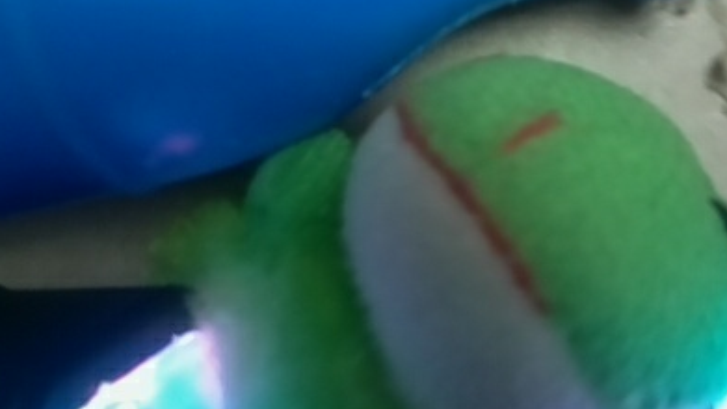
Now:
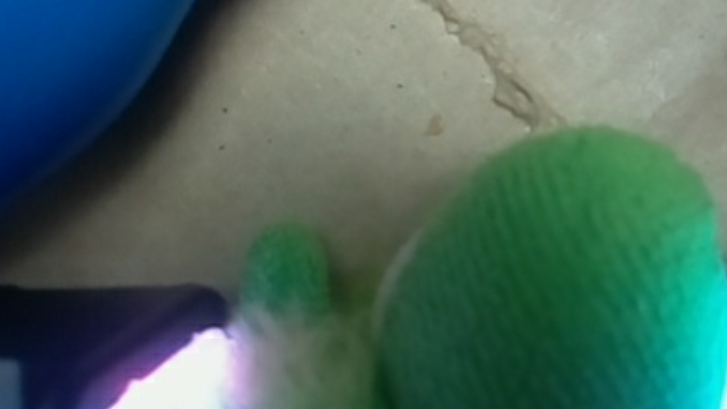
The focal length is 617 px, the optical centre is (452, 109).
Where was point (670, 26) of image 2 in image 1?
out of view
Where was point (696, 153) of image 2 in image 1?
out of view
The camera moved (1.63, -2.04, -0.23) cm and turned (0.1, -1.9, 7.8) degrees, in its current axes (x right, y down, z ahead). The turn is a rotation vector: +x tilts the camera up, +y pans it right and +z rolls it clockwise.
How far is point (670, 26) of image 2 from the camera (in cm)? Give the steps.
In image 1: out of view, so can't triangulate
Depth by eye ~ 7.1 cm
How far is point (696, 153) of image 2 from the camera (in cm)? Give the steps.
In image 1: out of view, so can't triangulate
Depth by eye ~ 7.0 cm
